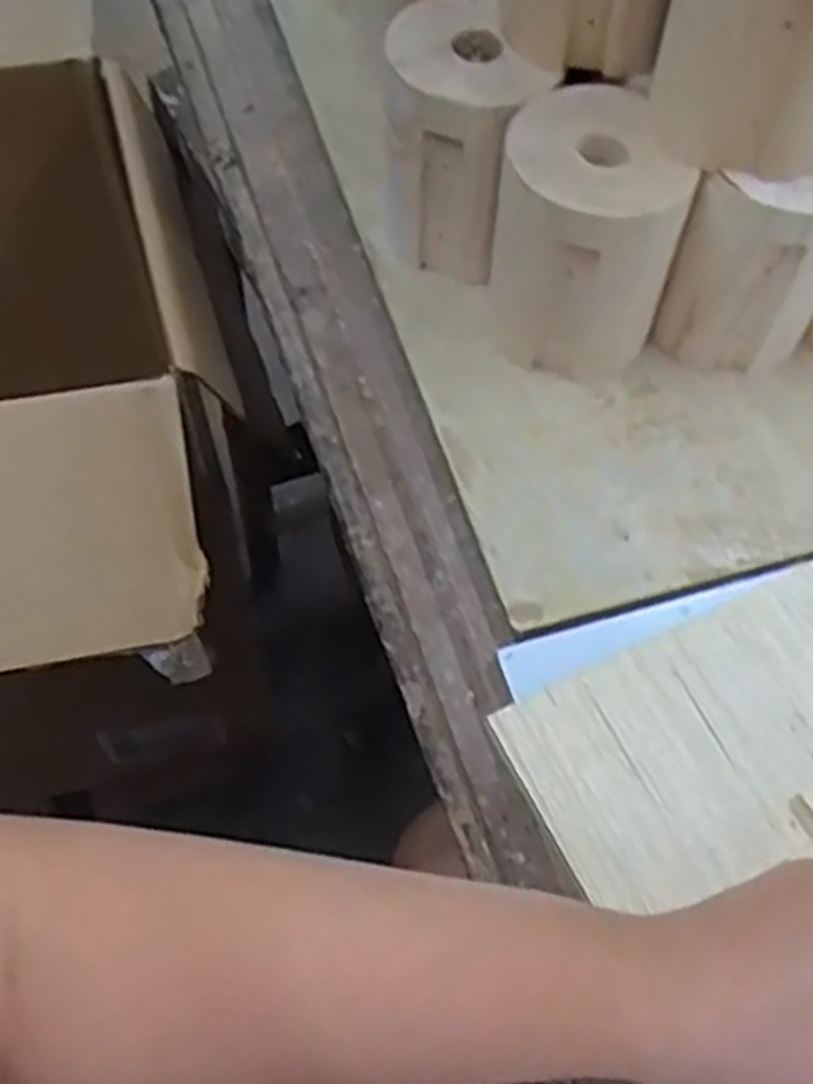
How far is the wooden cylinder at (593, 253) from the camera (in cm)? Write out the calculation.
Edge pixels: (593, 85), (593, 383)
True span: about 13.4 cm
Apparent span = 383 - 85 = 298 px
Focal length: about 1000 px
Distance from the camera = focal length * true span / apparent span = 1000 * 13.4 / 298 = 45.0 cm
